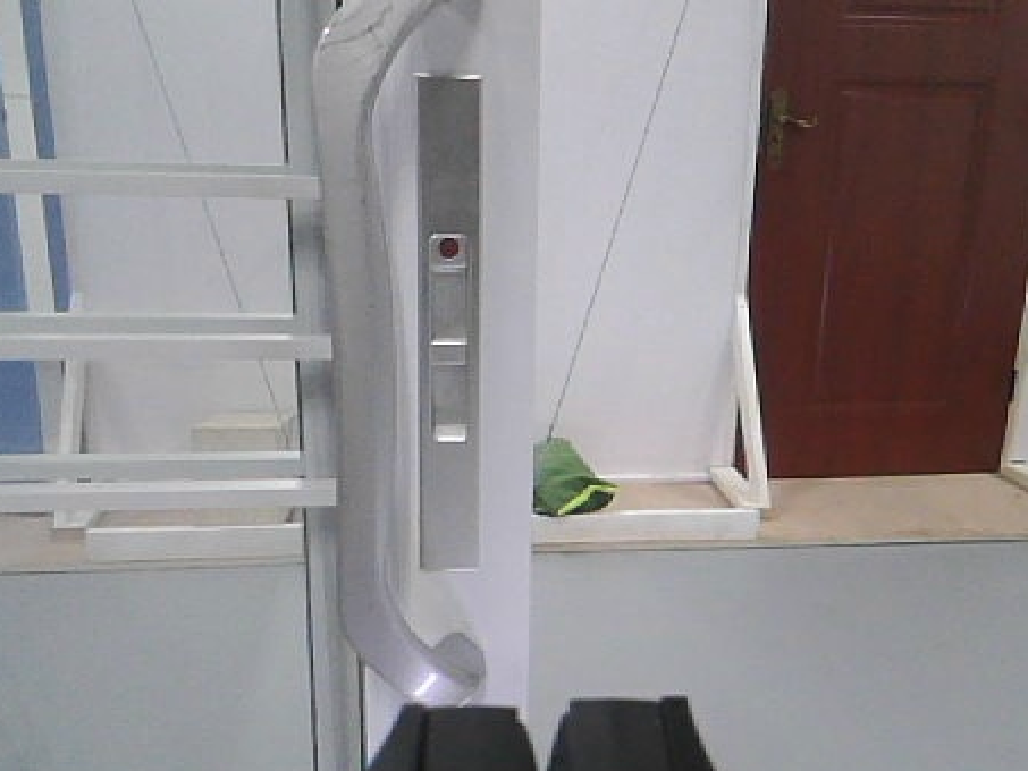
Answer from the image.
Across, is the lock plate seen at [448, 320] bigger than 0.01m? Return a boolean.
True
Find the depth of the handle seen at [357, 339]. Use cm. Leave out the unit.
46.9
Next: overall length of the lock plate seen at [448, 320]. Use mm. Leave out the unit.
213
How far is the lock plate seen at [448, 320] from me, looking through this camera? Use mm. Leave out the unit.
485
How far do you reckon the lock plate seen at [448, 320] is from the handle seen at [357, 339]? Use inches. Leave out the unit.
1.6
